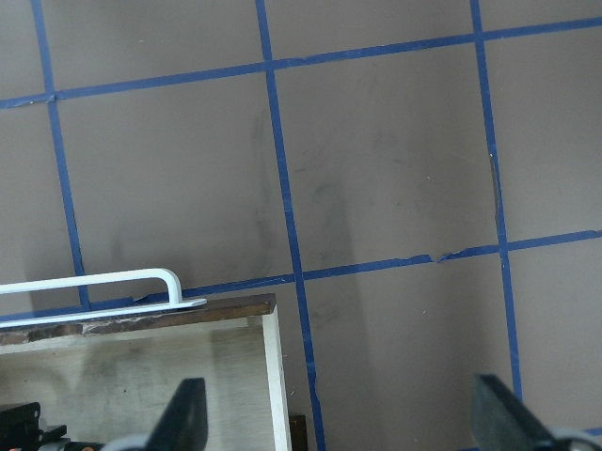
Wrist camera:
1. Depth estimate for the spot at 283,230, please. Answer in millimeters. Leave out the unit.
498
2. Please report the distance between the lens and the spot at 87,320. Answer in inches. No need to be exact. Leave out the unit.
13
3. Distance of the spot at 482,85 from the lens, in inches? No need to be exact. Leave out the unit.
19
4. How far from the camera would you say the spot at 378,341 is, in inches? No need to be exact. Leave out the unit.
20
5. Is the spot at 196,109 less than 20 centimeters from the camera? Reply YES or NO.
NO
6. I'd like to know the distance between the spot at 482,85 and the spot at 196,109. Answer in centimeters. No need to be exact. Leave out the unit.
32
